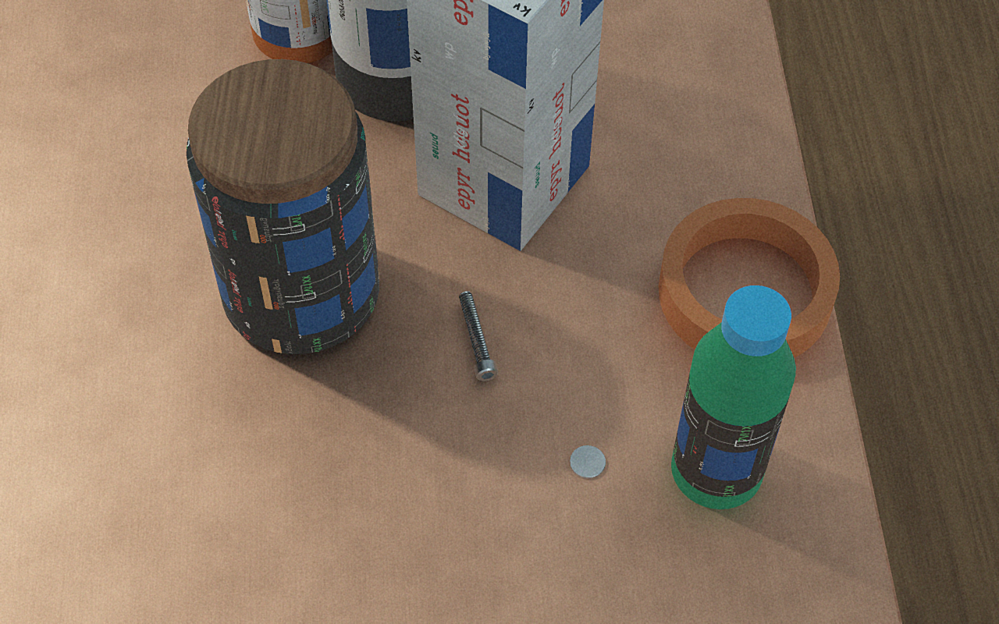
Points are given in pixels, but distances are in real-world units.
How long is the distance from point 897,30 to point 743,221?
56.48 inches

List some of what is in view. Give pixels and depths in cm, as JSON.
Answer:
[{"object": "bolt", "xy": [478, 339], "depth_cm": 89.6}, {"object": "bottle", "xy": [735, 401], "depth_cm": 76.1}]

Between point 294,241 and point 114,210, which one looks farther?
point 114,210

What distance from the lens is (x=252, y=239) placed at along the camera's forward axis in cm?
80.4

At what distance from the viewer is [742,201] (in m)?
0.930

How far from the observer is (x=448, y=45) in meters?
0.830

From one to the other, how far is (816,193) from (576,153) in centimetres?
122.9

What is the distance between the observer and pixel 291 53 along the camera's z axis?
1.006 m

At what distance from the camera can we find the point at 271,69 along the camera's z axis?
81.1 cm

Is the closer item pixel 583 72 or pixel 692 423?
pixel 692 423

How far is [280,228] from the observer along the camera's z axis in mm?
794

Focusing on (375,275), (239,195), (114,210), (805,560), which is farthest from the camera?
(114,210)

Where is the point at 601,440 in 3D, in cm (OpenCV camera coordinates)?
(5.5, 6.9, 87.4)

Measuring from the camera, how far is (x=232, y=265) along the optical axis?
2.740 ft

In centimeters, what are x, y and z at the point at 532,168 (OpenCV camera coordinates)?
(1.8, -7.8, 88.6)

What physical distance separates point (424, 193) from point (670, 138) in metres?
0.155

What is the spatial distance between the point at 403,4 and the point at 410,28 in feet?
0.238

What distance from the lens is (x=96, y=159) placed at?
97.3 centimetres
